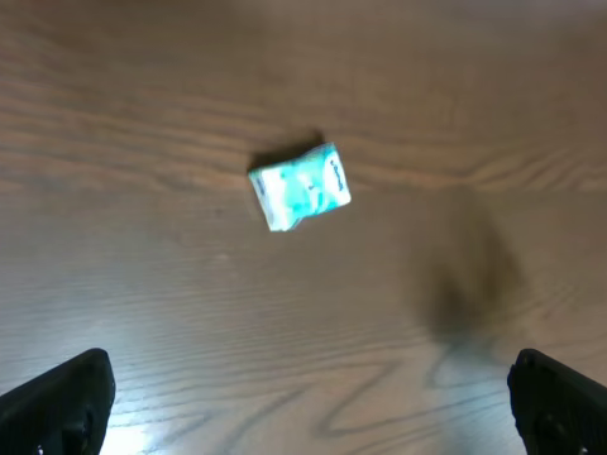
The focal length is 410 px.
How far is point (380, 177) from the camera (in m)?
0.404
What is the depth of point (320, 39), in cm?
36.3
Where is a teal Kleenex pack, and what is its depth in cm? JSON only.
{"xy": [300, 185], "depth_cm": 32.0}
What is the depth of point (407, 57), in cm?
41.5
